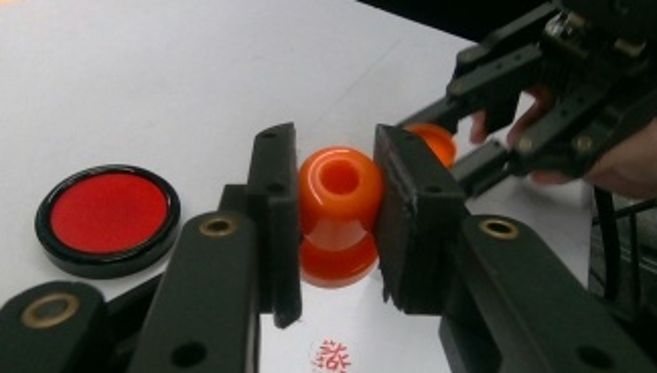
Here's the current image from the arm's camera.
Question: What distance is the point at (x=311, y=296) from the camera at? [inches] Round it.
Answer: The photo places the point at (x=311, y=296) at a depth of 9 inches.

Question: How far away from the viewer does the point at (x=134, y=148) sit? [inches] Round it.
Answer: The point at (x=134, y=148) lies at roughly 11 inches from the camera.

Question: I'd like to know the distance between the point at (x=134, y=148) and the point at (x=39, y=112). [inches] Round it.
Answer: Going straight from the point at (x=134, y=148) to the point at (x=39, y=112) covers 3 inches.

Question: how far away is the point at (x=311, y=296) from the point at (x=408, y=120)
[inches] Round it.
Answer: A straight line from the point at (x=408, y=120) to the point at (x=311, y=296) would be 4 inches long.

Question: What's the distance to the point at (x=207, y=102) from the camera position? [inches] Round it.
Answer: The scene depth at the point at (x=207, y=102) is 13 inches.

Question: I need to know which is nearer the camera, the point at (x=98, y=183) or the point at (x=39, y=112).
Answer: The point at (x=98, y=183) and the point at (x=39, y=112) differ in depth, and the closer of them is the point at (x=98, y=183).

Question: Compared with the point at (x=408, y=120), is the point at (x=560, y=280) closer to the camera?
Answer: yes

